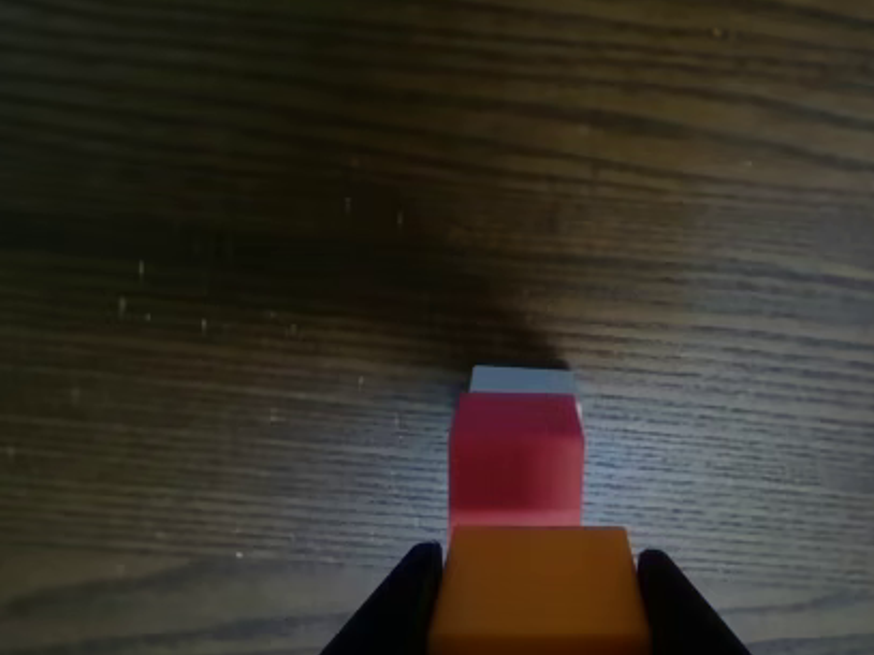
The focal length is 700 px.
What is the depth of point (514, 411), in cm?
14.2
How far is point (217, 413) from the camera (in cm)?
18.2
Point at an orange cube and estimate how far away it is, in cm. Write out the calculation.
Position in the image: (537, 623)
Edge pixels: (432, 622), (645, 622)
Span in pixels = 645 − 432 = 213 px
Actual span ≈ 2.5 cm
Distance from the camera = focal length × actual span ÷ span in pixels = 700 × 2.5 ÷ 213 = 8.2 cm
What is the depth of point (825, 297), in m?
0.181
